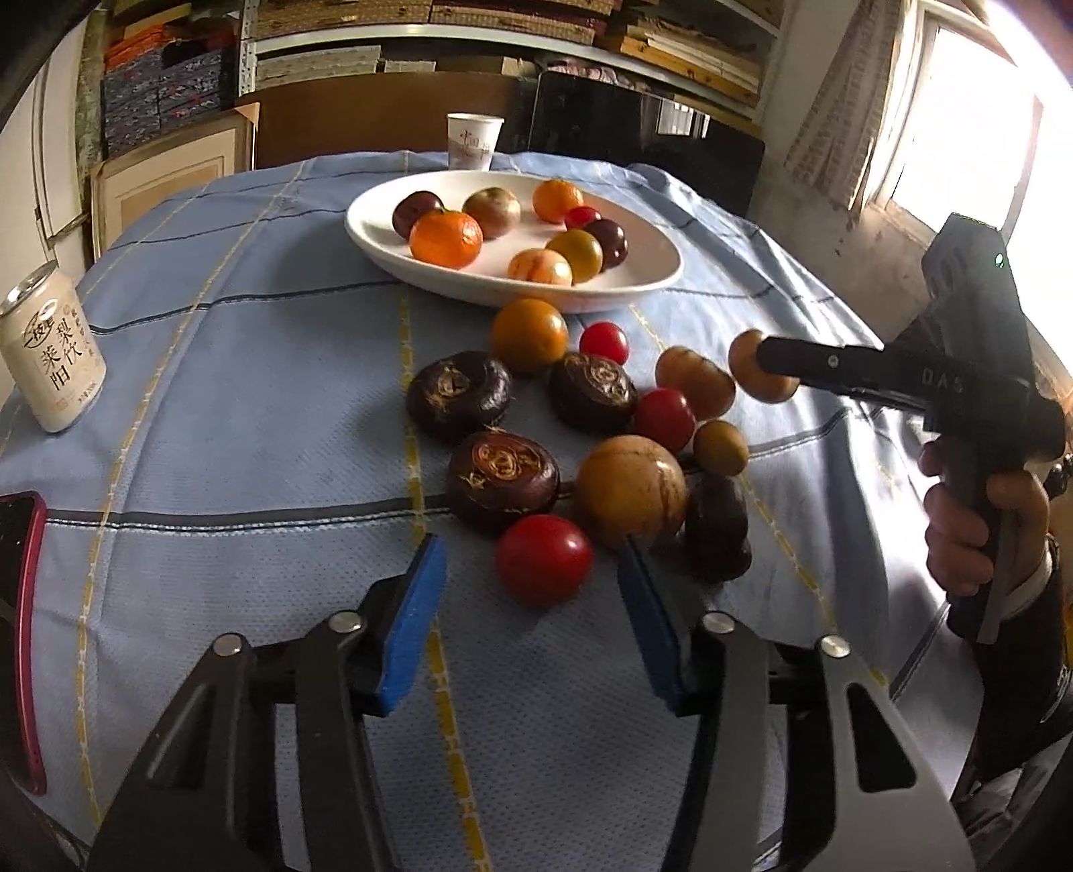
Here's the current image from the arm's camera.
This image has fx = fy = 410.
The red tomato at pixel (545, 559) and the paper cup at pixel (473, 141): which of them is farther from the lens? the paper cup
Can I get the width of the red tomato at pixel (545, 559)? around 2.9 cm
